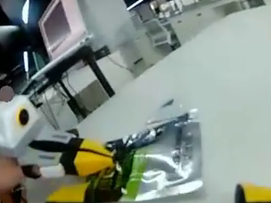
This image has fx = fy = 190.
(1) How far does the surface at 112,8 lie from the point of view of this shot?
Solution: approximately 171.3 inches
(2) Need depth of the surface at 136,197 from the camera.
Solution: approximately 6.3 inches
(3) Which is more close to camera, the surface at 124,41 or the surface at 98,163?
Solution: the surface at 98,163
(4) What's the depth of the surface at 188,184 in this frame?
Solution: approximately 5.5 inches
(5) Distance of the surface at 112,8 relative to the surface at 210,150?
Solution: approximately 192.3 inches
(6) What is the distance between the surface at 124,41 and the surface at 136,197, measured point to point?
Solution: approximately 181.7 inches
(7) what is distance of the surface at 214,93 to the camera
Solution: approximately 9.8 inches
